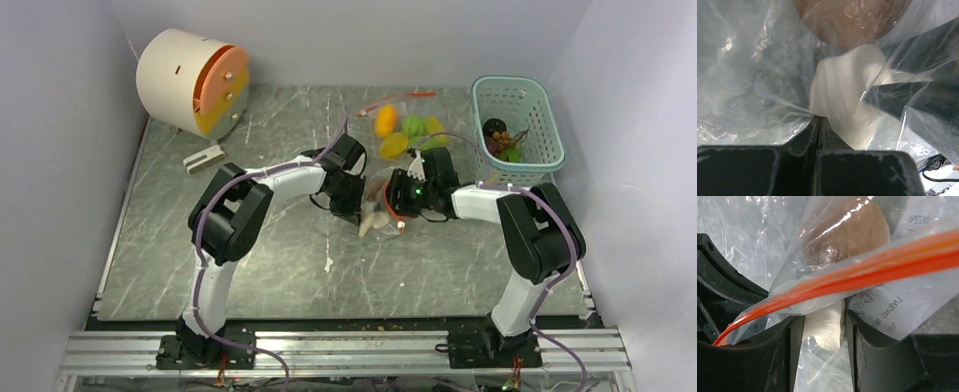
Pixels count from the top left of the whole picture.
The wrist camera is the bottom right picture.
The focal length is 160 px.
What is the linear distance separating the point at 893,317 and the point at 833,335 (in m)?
0.054

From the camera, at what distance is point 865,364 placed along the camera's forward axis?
0.068 meters

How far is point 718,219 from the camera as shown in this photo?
293 mm

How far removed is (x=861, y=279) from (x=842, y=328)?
7.0 centimetres

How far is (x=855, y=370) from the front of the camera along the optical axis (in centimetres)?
9.4

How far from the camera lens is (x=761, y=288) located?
168mm

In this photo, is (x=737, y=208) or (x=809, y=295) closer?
(x=809, y=295)

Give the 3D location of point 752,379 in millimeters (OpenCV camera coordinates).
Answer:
(-29, 33, 59)

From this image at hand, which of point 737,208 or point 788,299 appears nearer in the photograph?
point 788,299

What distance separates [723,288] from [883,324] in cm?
12.8

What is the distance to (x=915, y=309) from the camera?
0.114 m

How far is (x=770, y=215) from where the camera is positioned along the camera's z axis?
192 mm

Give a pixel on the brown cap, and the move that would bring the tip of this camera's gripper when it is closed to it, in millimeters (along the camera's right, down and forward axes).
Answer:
(845, 233), offset (13, -59, -37)

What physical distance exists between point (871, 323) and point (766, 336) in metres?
0.085

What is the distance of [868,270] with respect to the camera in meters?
0.087

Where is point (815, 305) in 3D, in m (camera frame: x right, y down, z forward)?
(-0.012, 0.009, 0.118)

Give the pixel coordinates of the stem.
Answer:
(823, 326)

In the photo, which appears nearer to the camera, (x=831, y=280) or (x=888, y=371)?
(x=888, y=371)

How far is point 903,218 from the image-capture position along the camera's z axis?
104 mm
